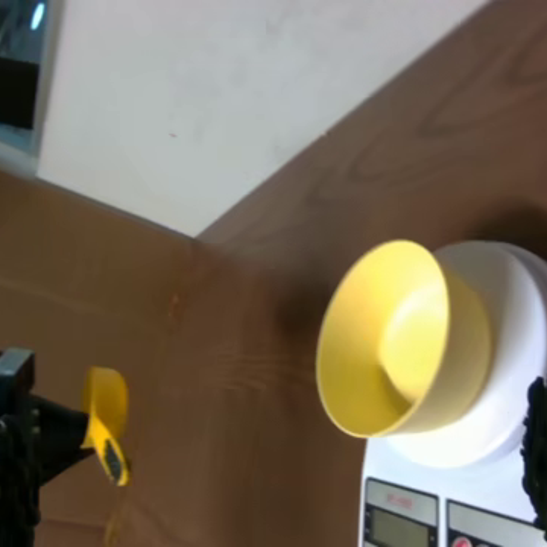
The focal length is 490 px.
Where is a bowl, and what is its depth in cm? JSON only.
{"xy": [406, 333], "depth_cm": 33.5}
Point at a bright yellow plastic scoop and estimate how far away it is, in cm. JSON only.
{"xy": [105, 388], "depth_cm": 39.2}
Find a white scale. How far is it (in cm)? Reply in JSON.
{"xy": [445, 499], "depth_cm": 28.5}
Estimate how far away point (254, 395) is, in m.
0.59
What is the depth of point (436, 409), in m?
0.25
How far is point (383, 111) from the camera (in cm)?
54.5
